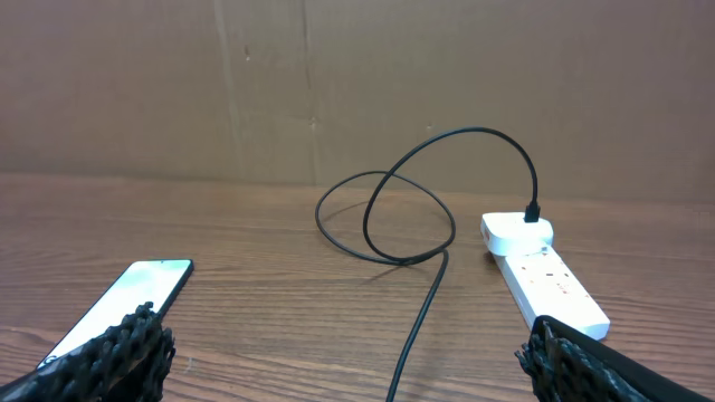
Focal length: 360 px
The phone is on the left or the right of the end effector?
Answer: left
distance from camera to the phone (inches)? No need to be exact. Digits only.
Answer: 16
